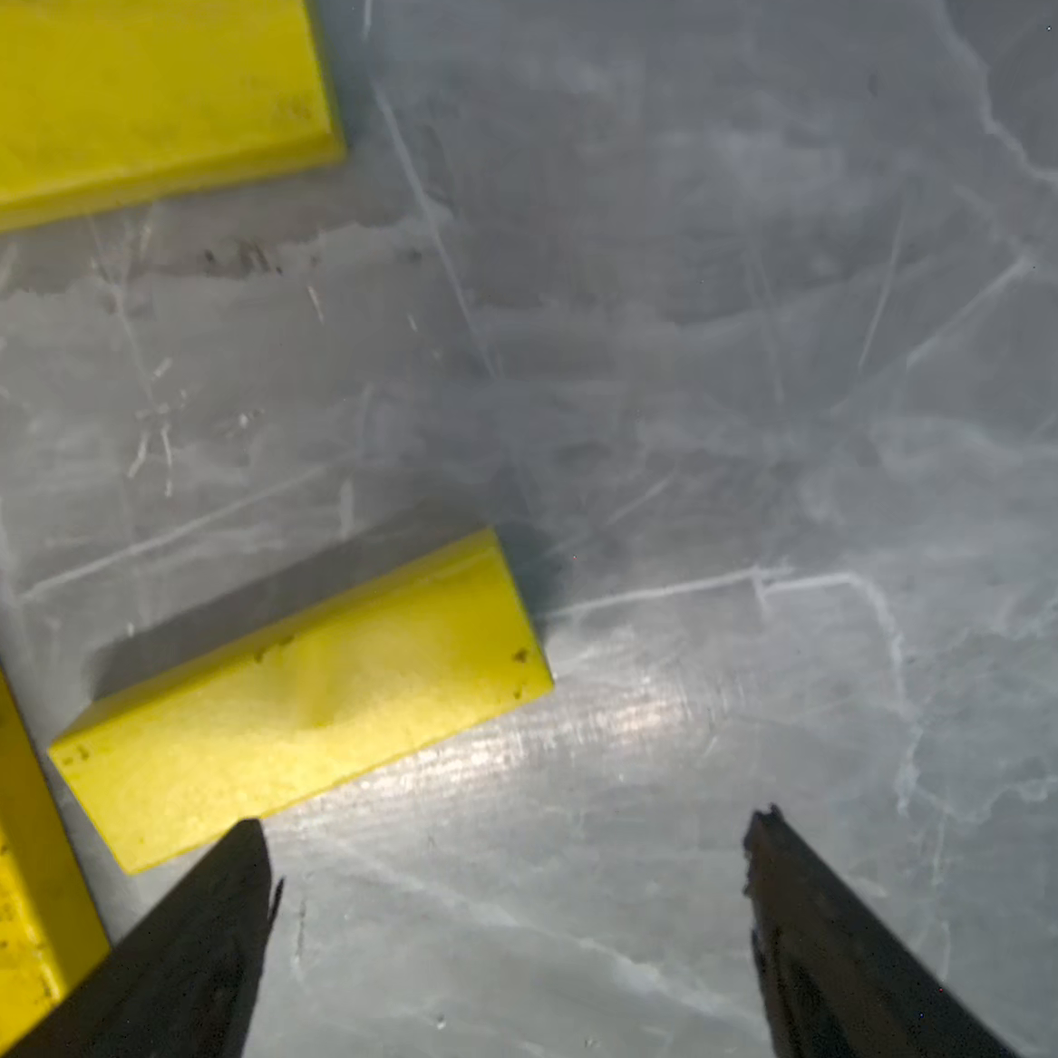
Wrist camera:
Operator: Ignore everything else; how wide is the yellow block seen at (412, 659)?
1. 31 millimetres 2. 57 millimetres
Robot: 1.
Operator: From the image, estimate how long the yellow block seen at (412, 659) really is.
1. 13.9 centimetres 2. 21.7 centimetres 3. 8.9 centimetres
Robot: 3.
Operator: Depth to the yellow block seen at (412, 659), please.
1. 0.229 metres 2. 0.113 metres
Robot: 2.
